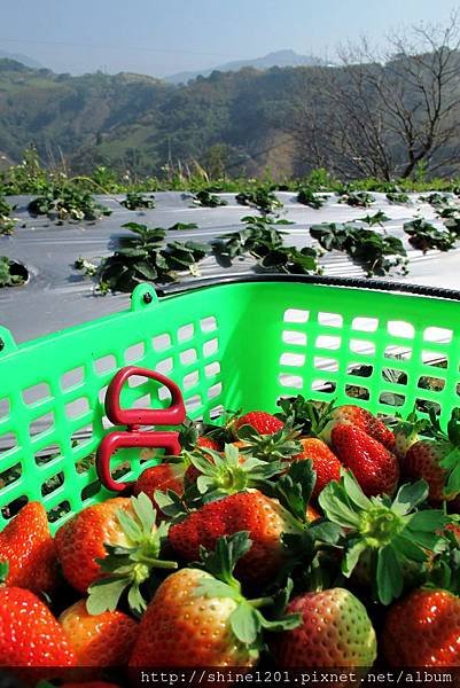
Prompt: Before I do anything, I need to know how wide the green strawberry calyx at pixel (383,530) is. No need to be exact.
Response: 41 millimetres

Prompt: how wide the ripe red strawberry at pixel (205,616) is? No need to be exact.
Response: 34 millimetres

Prompt: Tell me the width of the green leaf at pixel (297,487) in the real world. No need to be exact.
Response: 13 millimetres

